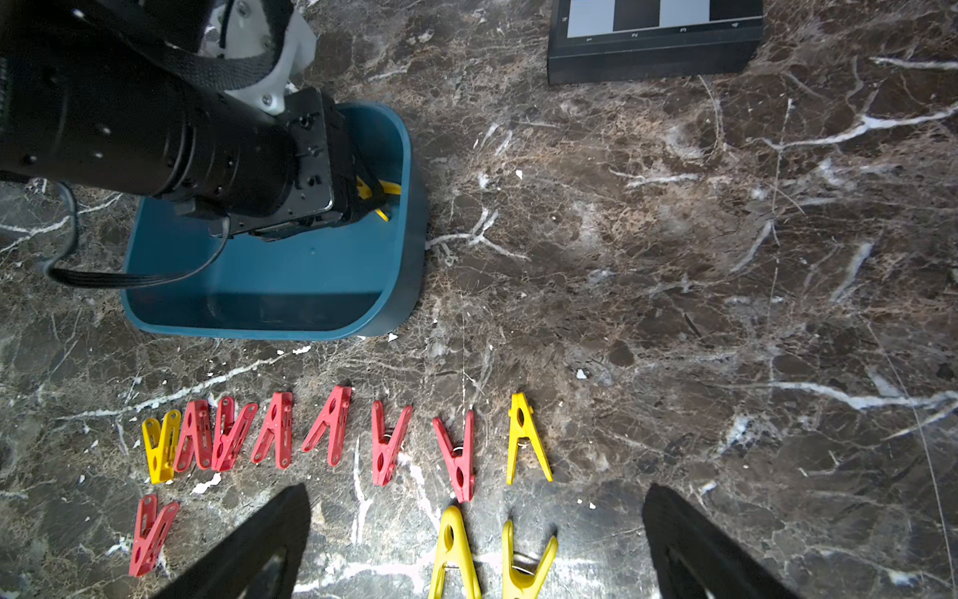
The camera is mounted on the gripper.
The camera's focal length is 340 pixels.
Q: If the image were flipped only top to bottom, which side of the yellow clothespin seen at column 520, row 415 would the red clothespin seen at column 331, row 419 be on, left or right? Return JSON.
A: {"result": "left"}
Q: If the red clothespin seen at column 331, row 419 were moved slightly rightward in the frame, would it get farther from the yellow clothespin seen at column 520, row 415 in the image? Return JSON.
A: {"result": "no"}
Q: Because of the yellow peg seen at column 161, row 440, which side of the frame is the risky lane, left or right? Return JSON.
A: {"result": "left"}
